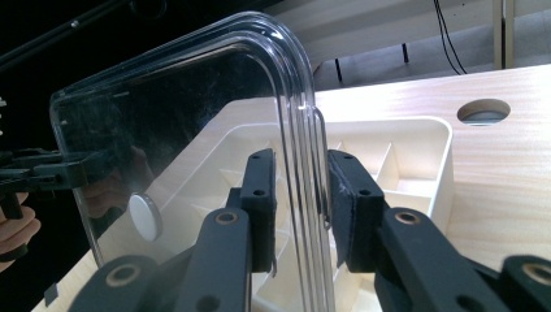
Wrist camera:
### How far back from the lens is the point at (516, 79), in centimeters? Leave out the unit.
33.5

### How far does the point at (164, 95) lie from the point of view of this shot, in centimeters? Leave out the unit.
19.0

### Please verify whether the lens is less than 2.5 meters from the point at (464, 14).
Yes.

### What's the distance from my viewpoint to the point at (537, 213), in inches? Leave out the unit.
8.9

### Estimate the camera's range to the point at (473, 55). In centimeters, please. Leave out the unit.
139.3

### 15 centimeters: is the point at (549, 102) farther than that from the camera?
Yes.

